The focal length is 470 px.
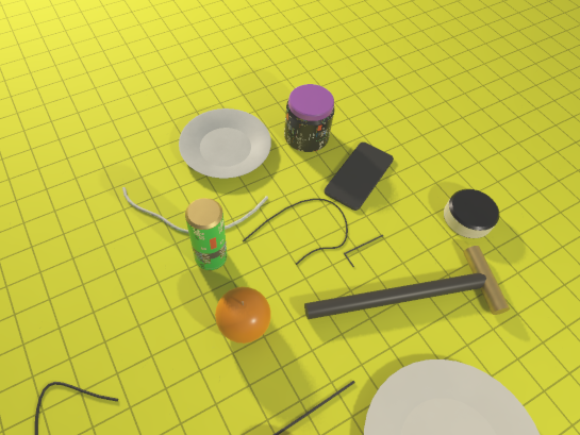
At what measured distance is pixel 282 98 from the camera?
97.0 centimetres

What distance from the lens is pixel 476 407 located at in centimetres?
65.5

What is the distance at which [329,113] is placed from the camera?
0.830 meters

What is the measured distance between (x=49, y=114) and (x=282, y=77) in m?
0.478

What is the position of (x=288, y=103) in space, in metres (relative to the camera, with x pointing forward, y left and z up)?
(0.837, 0.003, 0.202)

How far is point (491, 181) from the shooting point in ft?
2.908

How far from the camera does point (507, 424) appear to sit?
2.105 feet

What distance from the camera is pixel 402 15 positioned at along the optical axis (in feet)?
3.774

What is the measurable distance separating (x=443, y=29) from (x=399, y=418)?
895 mm

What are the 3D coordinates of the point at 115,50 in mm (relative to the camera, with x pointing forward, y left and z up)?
(1018, 383, 367)

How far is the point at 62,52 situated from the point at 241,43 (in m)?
0.390

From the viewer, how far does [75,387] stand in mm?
629

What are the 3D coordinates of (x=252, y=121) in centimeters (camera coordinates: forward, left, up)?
(90.8, 7.3, 18.6)

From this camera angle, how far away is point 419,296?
2.382 feet

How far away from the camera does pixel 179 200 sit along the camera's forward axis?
81.5 centimetres
